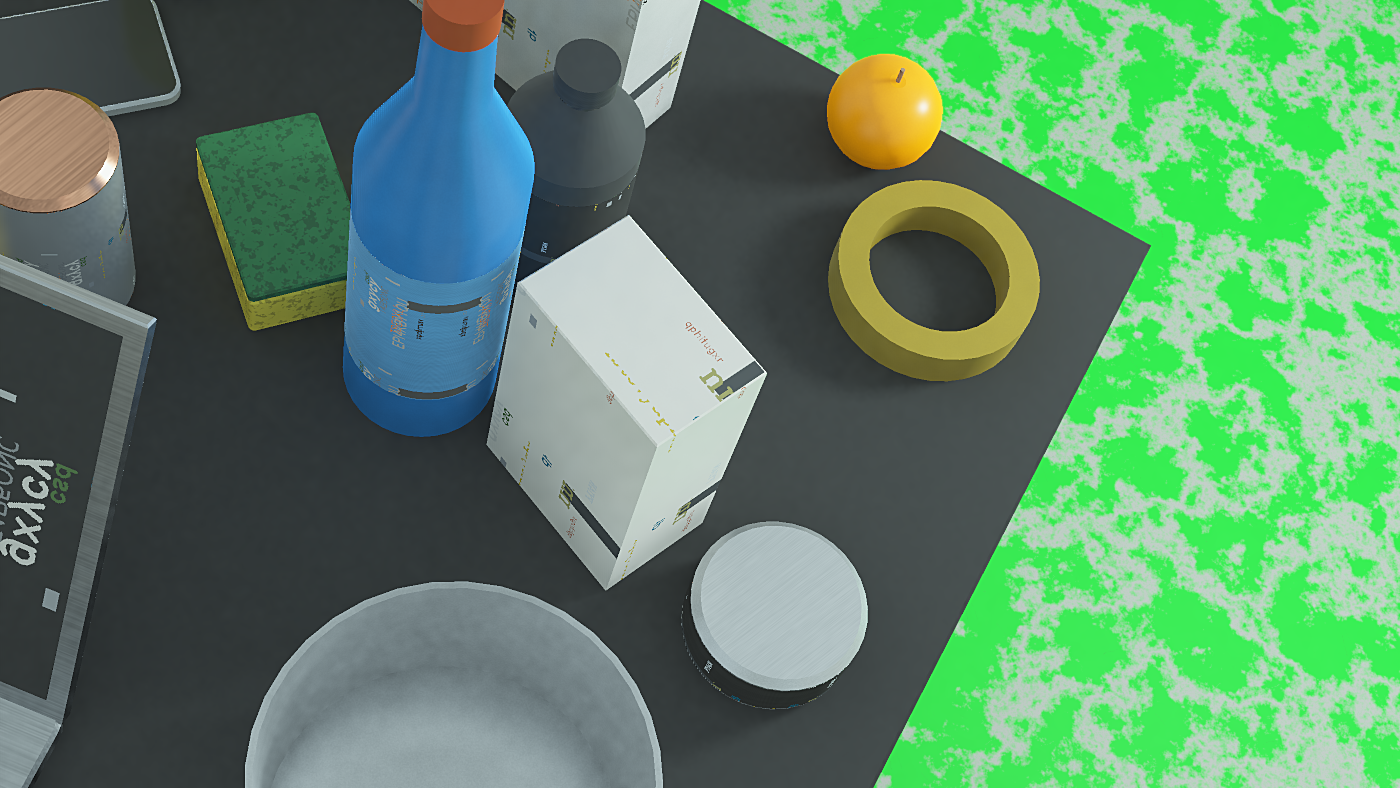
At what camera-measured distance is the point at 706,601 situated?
0.971 meters

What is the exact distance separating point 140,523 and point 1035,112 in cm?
123.4

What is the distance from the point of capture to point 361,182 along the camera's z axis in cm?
86.3

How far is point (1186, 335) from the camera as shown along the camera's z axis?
192.3 centimetres

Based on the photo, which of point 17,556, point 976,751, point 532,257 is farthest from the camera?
point 976,751

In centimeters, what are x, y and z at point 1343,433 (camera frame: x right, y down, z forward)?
(58.7, 3.6, 190.4)

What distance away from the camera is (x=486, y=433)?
40.55 inches

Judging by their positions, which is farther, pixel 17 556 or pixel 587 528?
pixel 587 528

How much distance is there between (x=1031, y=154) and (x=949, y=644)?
1.686 feet

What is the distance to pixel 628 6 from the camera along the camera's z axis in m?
1.001

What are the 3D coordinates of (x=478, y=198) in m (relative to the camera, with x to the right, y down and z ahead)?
(-0.090, -0.080, 0.852)

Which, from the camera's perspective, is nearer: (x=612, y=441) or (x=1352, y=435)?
(x=612, y=441)

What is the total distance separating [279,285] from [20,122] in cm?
14.5

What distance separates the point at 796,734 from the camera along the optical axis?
0.986 meters

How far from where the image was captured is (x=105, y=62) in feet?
3.542

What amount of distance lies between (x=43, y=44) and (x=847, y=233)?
0.428 m

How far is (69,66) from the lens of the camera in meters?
1.075
